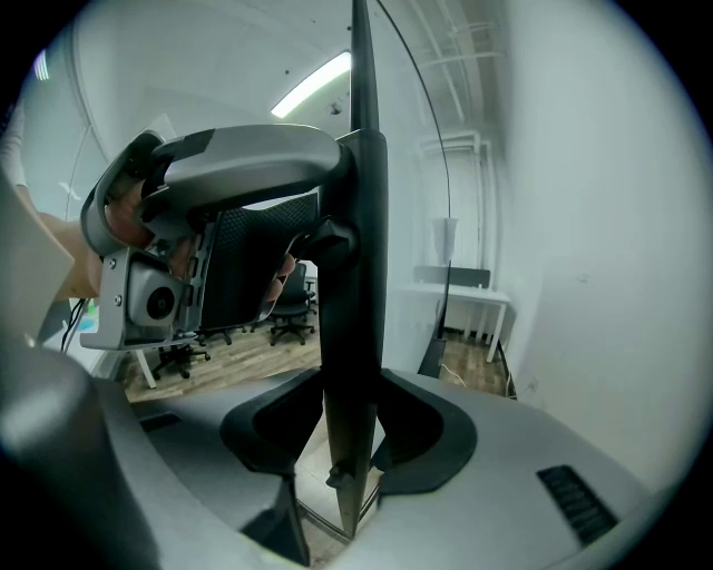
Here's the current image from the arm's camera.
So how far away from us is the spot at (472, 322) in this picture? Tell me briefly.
From the viewpoint of this photo, the spot at (472, 322) is 210.7 cm away.
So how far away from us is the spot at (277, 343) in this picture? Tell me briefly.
From the viewpoint of this photo, the spot at (277, 343) is 198.7 cm away.
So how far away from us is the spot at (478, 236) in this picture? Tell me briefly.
From the viewpoint of this photo, the spot at (478, 236) is 197.1 cm away.
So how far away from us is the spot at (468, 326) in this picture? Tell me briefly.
From the viewpoint of this photo, the spot at (468, 326) is 213.0 cm away.
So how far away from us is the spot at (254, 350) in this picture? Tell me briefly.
From the viewpoint of this photo, the spot at (254, 350) is 177.0 cm away.
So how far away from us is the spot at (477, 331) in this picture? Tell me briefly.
From the viewpoint of this photo, the spot at (477, 331) is 205.3 cm away.
